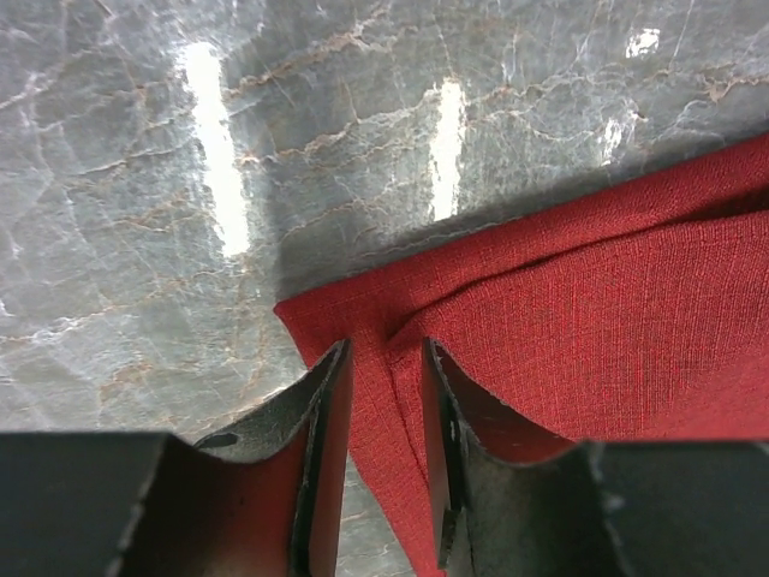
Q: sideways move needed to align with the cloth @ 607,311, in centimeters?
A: To be in line with the cloth @ 607,311, the fingertips should slide 8.2 centimeters right.
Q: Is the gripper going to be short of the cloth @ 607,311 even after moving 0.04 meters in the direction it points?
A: No.
